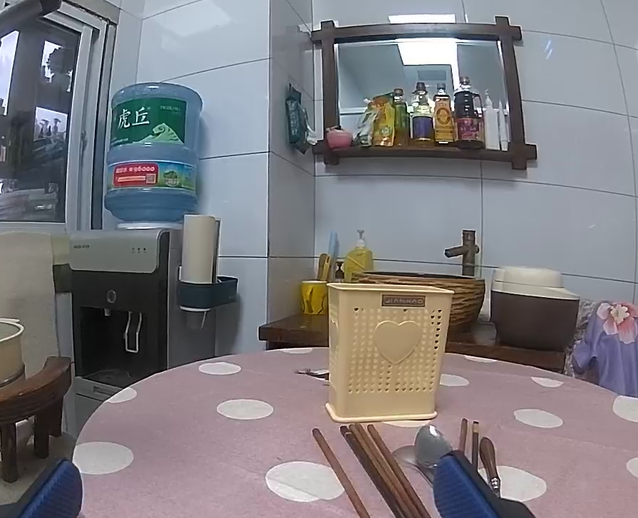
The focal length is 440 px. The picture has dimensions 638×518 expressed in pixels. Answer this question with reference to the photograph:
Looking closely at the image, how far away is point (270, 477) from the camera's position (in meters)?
0.333

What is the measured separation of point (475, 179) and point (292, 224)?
0.644 m

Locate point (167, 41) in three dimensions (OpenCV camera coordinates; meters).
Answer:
(-0.480, -0.766, 1.302)

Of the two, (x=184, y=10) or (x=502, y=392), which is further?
(x=184, y=10)

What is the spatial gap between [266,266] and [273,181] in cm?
24.3

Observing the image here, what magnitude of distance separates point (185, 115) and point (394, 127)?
2.230 feet

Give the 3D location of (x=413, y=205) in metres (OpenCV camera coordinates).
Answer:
(0.327, -0.189, 1.481)

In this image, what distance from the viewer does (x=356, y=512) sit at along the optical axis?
0.286 metres

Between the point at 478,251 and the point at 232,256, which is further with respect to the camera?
the point at 478,251

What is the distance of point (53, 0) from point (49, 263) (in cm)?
92.7

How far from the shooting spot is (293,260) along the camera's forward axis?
1.379 meters

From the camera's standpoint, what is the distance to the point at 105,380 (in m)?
1.045

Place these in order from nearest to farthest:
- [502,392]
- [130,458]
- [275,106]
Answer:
[130,458] → [502,392] → [275,106]

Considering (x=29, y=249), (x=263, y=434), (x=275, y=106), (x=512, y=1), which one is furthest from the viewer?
(x=512, y=1)

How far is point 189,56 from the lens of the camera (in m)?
1.276

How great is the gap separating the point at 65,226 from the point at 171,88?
0.493 metres

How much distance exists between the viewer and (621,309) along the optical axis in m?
0.887

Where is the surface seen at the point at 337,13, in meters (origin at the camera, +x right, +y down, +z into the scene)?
(0.105, -0.984, 1.545)

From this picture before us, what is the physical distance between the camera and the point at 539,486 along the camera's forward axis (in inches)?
12.38

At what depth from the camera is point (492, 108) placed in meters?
1.322

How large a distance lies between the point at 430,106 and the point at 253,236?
748mm

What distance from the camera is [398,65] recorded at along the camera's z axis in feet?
4.890

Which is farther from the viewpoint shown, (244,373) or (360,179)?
(360,179)
